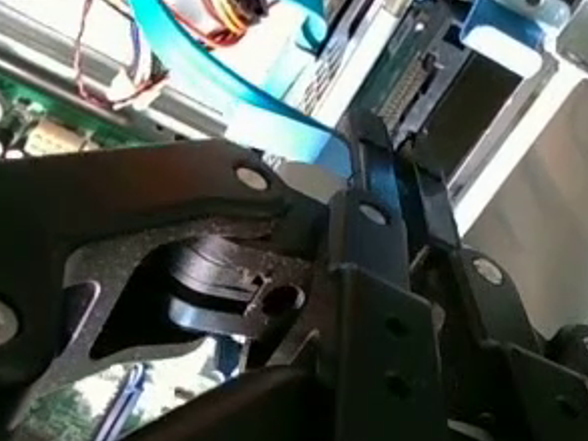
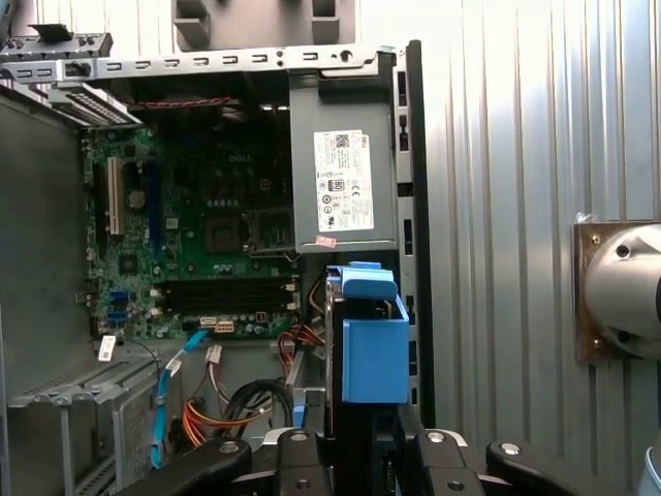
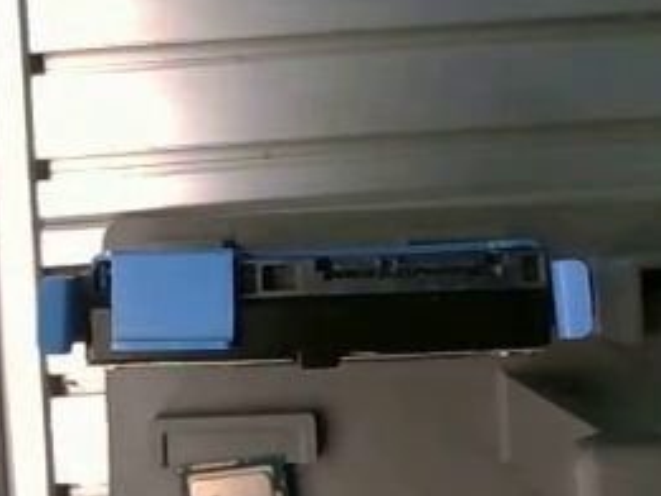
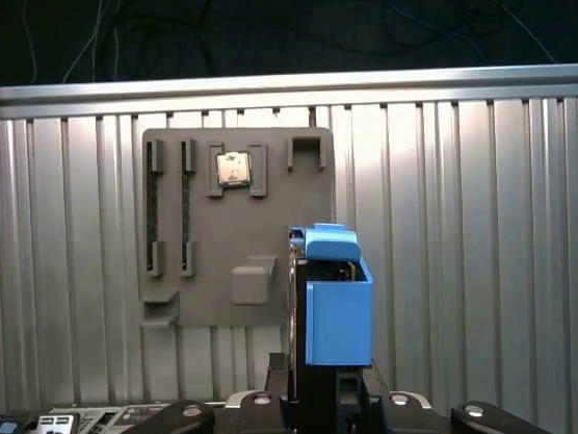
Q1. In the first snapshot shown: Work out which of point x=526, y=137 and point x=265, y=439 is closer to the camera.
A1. point x=265, y=439

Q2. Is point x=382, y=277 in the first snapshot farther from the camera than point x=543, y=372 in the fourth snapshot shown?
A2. no

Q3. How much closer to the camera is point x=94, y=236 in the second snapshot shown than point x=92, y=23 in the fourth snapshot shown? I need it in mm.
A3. 843 millimetres

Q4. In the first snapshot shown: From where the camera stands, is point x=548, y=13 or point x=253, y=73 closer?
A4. point x=548, y=13

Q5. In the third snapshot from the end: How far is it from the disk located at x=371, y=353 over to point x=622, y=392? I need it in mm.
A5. 503 millimetres

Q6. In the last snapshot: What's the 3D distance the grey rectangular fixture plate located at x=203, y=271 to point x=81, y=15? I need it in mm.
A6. 1242 millimetres

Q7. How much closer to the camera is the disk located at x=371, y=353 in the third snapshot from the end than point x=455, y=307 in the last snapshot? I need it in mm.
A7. 337 millimetres

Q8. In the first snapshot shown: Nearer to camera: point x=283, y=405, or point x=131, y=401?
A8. point x=283, y=405

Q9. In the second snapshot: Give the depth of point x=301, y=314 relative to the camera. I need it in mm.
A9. 455 millimetres

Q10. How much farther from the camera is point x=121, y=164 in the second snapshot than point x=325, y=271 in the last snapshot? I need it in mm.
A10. 331 millimetres

